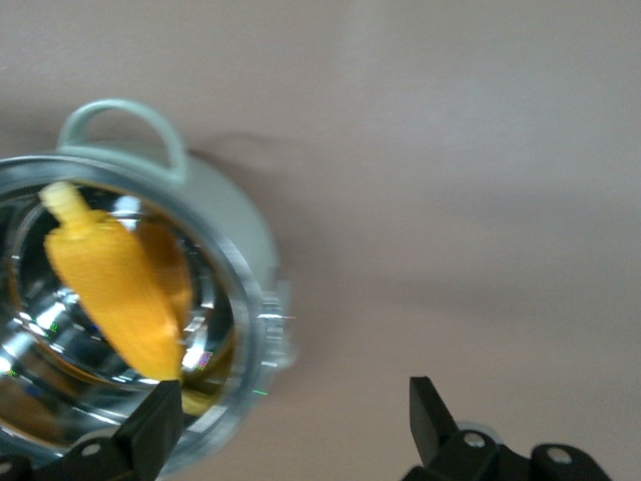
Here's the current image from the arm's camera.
gripper tip distance to the corn near [96, 258] = 184 millimeters
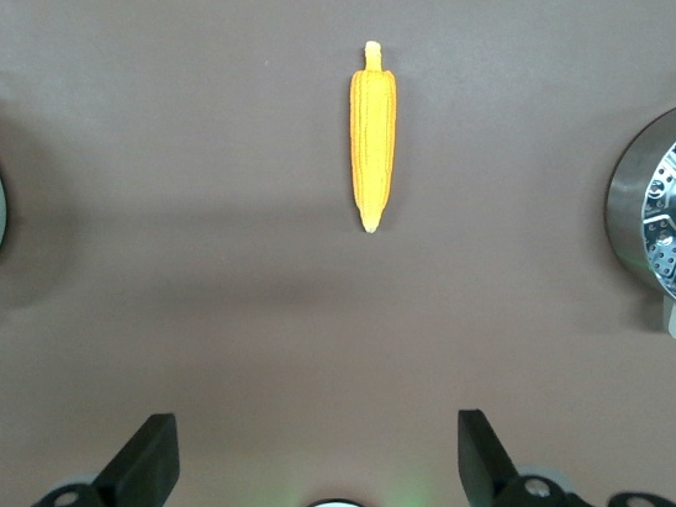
gripper tip distance to the corn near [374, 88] = 399 millimeters
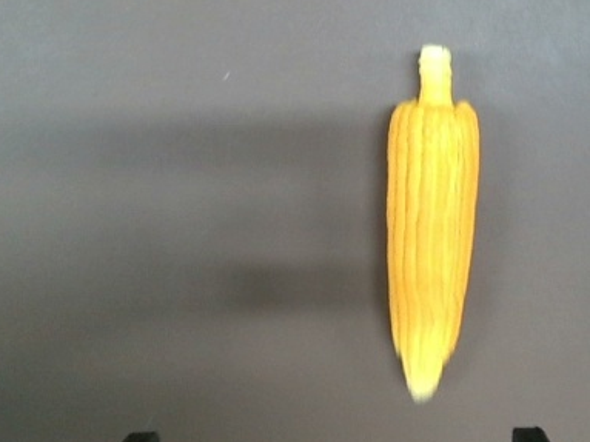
gripper tip distance to the corn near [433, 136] = 173 millimeters
